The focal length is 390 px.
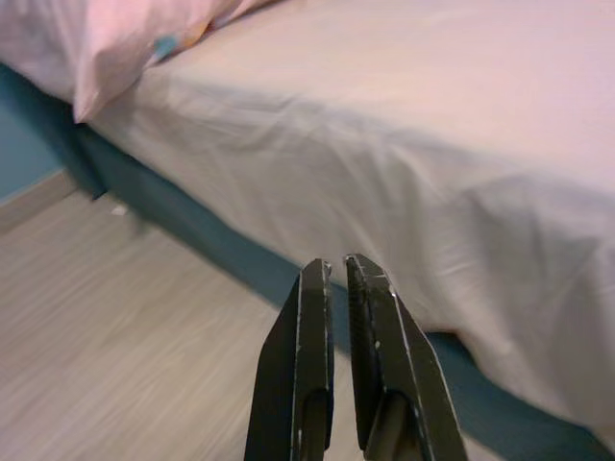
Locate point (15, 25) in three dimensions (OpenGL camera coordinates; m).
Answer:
(-0.445, 0.307, -0.588)

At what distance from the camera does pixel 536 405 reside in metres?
0.390

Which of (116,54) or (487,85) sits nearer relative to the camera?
(487,85)

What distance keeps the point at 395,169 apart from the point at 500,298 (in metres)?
0.146

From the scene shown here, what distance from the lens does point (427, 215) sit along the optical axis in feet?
1.117

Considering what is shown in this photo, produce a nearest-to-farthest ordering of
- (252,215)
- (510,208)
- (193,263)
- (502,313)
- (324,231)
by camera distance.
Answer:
1. (510,208)
2. (502,313)
3. (324,231)
4. (252,215)
5. (193,263)

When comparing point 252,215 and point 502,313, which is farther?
point 252,215

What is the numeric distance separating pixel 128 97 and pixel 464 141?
48.2cm

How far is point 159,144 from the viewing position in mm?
584

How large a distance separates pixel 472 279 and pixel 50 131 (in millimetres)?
855

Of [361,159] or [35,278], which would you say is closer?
[361,159]

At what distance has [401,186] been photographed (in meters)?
0.349

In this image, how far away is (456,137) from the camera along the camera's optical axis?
321 millimetres

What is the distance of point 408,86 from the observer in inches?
15.08

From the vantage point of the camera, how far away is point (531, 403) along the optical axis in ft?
1.294

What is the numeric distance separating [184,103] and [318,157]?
216 mm

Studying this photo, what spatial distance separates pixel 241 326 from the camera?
27.71 inches

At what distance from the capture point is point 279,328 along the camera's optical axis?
0.265 feet

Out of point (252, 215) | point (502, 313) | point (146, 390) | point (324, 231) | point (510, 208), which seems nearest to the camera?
point (510, 208)

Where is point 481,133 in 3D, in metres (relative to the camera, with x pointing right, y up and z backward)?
(0.141, 0.078, -0.319)

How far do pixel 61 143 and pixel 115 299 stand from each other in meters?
0.349

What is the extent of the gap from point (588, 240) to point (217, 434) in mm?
546

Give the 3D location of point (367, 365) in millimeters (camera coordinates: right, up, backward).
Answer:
(11, -26, -73)
